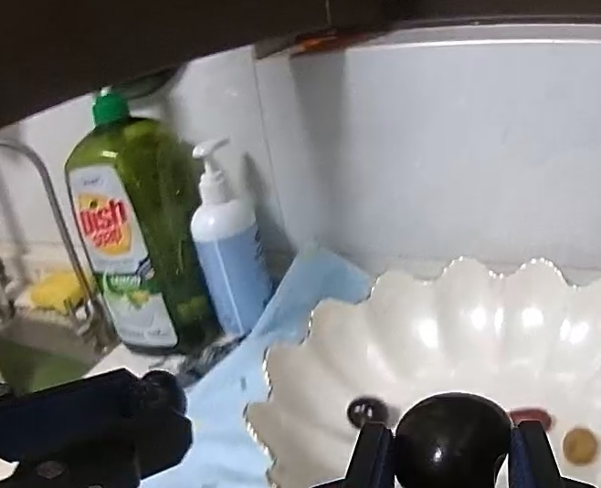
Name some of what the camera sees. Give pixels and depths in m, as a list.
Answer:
- glossy dark fruit (444, 466): 0.109 m

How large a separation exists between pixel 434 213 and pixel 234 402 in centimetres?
22.9

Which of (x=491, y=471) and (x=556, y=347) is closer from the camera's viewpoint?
(x=491, y=471)

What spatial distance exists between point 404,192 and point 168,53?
23.5 cm

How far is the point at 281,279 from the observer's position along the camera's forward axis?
549 mm

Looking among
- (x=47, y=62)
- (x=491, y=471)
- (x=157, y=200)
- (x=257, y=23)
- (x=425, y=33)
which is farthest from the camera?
(x=157, y=200)

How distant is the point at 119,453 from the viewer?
0.137 metres

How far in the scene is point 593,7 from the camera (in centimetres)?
42.2

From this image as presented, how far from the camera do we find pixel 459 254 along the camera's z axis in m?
0.468

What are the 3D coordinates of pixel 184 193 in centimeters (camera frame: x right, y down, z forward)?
(-10.7, -4.6, 51.0)

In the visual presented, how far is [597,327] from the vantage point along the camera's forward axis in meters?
0.366

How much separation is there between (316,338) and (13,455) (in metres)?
0.286

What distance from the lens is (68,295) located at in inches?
27.45

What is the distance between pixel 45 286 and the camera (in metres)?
0.732

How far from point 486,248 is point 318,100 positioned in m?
0.190

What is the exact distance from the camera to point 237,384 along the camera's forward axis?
0.474 m

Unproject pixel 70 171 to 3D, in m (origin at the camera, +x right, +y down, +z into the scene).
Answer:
(-0.214, -0.067, 0.484)
